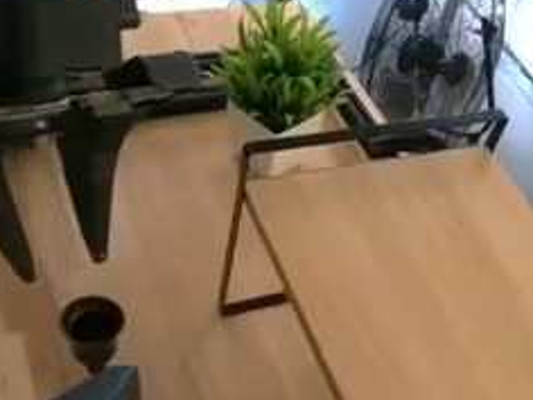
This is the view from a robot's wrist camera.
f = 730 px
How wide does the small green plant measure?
About 96 mm.

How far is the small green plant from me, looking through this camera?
About 618 mm.

